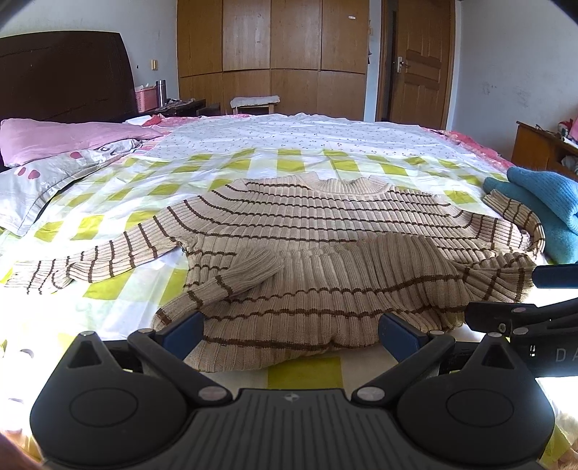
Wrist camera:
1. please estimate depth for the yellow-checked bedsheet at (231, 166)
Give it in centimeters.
I'd estimate 52.2 cm.
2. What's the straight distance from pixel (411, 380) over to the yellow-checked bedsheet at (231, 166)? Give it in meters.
They're about 0.526 m apart.
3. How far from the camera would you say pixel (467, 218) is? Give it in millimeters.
I'd estimate 375 mm.
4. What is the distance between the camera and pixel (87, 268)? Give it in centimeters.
26.0 cm, roughly.
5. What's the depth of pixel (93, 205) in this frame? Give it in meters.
Close to 0.396 m.
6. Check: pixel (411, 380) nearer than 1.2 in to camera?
No
